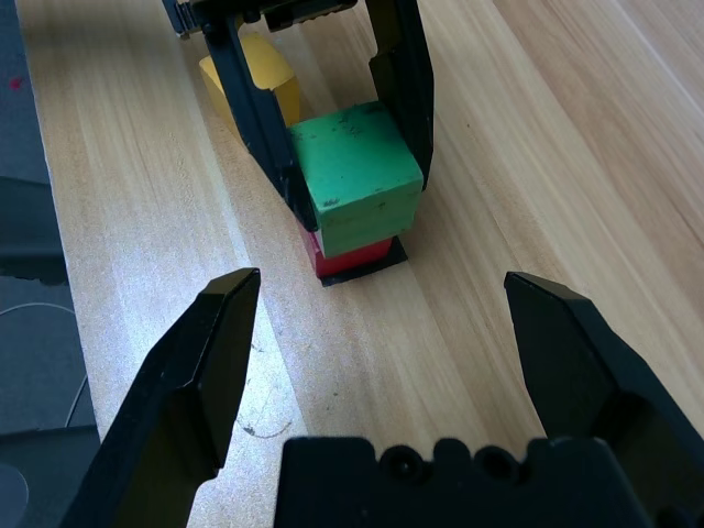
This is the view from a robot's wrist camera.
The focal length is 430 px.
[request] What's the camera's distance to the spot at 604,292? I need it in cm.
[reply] The spot at 604,292 lies at roughly 23.6 centimeters from the camera.
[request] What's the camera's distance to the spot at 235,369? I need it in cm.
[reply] The spot at 235,369 lies at roughly 10.5 centimeters from the camera.
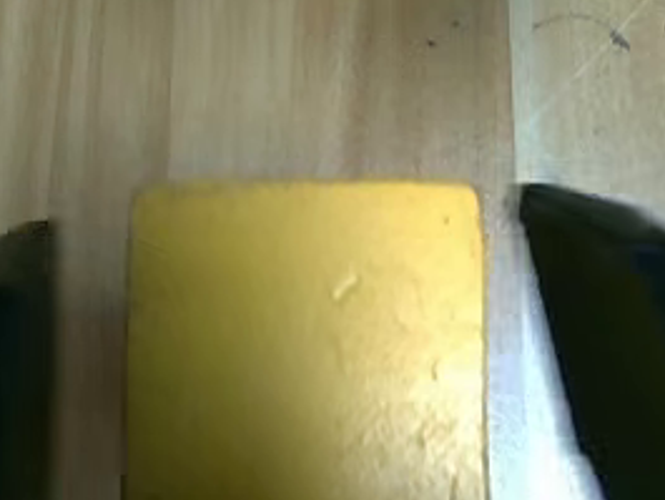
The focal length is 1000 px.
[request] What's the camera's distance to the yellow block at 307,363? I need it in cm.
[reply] The yellow block at 307,363 lies at roughly 10.8 centimeters from the camera.
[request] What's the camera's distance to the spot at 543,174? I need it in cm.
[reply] The spot at 543,174 lies at roughly 23.9 centimeters from the camera.
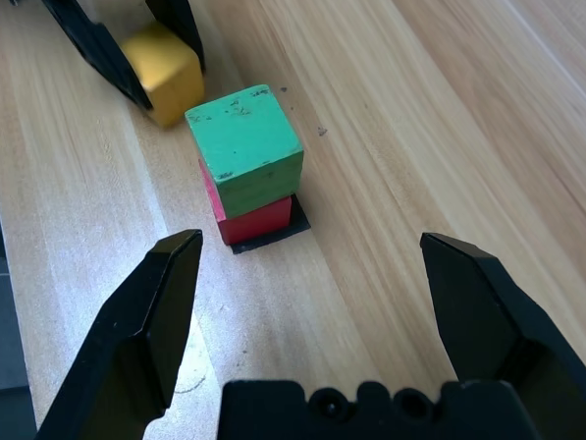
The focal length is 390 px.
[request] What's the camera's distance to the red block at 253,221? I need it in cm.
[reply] The red block at 253,221 lies at roughly 20.5 centimeters from the camera.
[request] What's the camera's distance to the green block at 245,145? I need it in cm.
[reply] The green block at 245,145 lies at roughly 15.8 centimeters from the camera.
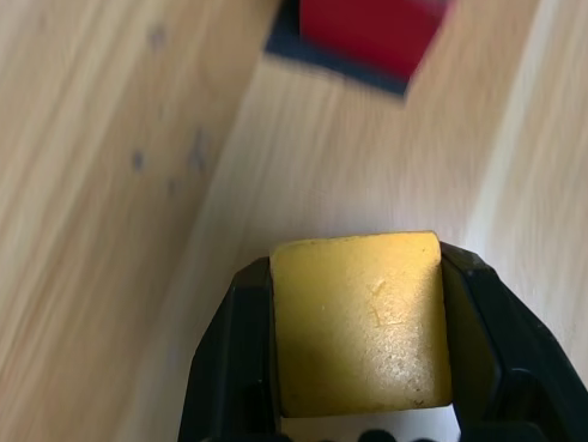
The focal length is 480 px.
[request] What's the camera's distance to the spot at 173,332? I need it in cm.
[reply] The spot at 173,332 lies at roughly 14.1 centimeters from the camera.
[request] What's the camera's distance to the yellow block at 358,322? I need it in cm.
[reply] The yellow block at 358,322 lies at roughly 10.5 centimeters from the camera.
